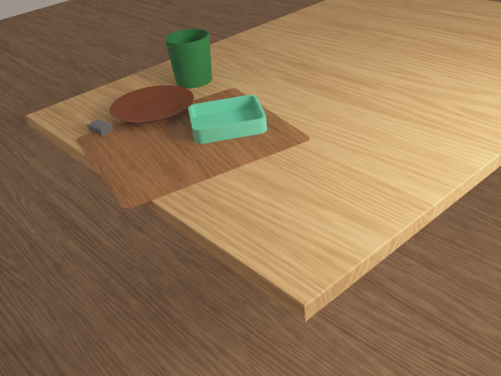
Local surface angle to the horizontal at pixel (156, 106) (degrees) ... 0 deg
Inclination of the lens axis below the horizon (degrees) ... 34 deg
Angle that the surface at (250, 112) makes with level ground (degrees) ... 0 deg
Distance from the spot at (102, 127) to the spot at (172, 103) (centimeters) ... 16.7 cm
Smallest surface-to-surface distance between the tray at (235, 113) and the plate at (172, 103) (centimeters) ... 1.4 cm
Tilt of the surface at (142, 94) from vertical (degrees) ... 68 deg
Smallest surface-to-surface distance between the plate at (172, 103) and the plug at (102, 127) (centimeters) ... 1.5 cm
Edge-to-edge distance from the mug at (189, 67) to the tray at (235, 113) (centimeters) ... 14.7 cm
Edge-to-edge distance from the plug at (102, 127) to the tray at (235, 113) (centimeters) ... 15.5 cm
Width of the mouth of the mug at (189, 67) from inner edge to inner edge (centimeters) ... 9.1 cm
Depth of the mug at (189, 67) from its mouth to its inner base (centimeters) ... 10.2 cm
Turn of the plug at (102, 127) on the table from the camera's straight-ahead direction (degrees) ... 50 deg
